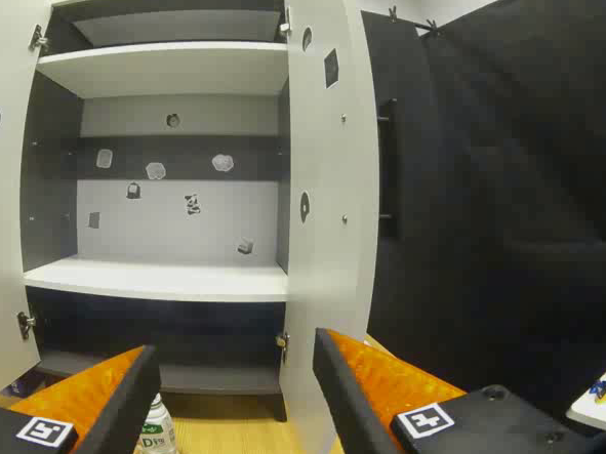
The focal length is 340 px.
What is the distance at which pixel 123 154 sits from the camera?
29.15 inches

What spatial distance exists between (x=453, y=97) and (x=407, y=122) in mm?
264

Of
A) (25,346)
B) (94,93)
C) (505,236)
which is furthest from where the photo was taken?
(505,236)

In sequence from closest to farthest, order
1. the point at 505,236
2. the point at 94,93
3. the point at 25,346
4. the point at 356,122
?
1. the point at 356,122
2. the point at 25,346
3. the point at 94,93
4. the point at 505,236

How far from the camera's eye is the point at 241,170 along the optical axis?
2.754 feet

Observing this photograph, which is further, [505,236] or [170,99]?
[505,236]

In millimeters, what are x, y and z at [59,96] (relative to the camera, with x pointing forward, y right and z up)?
(533, -536, 336)

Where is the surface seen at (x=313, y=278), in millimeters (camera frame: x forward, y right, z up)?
(421, 15, -75)

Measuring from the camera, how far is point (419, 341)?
1.256 meters

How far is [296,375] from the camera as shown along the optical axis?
459 mm

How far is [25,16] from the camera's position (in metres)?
0.292

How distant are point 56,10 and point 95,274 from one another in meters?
0.661

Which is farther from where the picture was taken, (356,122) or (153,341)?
(153,341)

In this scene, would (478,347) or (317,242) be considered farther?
(478,347)

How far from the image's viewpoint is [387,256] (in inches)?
46.58

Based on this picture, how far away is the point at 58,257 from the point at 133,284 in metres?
0.272

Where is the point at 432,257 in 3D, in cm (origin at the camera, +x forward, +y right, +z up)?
(123.5, 52.1, -14.3)

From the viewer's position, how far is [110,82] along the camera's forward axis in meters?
0.590

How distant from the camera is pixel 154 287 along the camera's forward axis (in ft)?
1.636

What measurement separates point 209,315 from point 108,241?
1.192 ft

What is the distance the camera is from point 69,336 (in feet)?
1.936

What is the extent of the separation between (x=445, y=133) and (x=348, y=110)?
1.120 metres

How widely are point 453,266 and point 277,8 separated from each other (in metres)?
1.158
